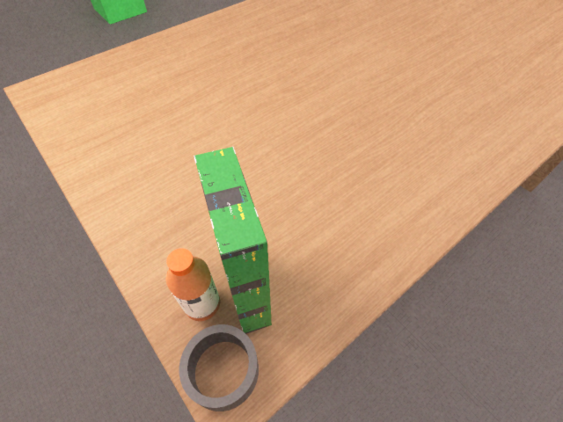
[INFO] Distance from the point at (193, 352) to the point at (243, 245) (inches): 9.0
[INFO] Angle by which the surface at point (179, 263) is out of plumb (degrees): 90
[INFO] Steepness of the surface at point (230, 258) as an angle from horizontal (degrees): 89
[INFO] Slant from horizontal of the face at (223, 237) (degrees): 0
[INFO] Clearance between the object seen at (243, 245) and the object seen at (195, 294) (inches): 0.8
